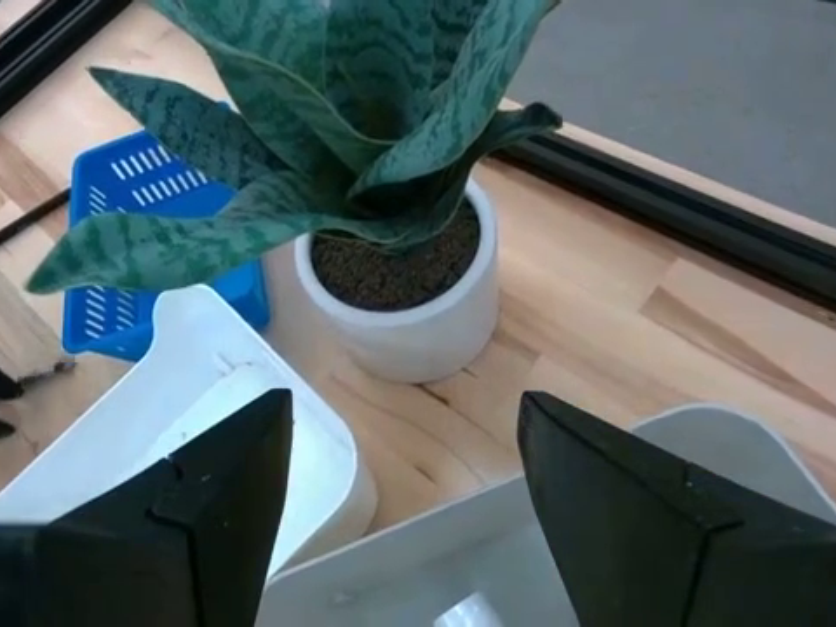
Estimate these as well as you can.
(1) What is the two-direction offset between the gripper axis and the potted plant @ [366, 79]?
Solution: Left 0.7 centimetres; up 6.4 centimetres.
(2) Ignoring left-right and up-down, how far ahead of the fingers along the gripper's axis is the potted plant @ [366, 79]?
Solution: 11.5 centimetres.
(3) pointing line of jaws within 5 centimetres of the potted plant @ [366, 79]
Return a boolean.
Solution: False
